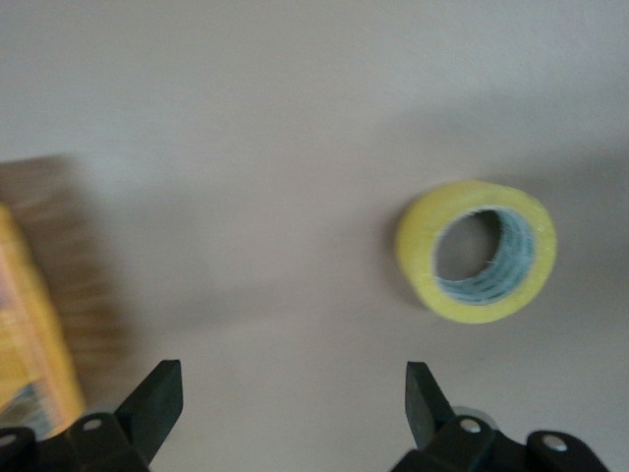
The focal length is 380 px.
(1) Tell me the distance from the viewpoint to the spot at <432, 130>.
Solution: 0.306 m
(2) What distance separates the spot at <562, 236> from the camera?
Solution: 0.331 m
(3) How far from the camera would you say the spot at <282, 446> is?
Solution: 0.387 m
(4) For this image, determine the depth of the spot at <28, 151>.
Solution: 0.304 m
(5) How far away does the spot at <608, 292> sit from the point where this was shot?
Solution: 0.346 m
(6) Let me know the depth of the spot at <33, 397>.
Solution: 0.328 m
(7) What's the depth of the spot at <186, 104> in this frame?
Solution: 0.298 m
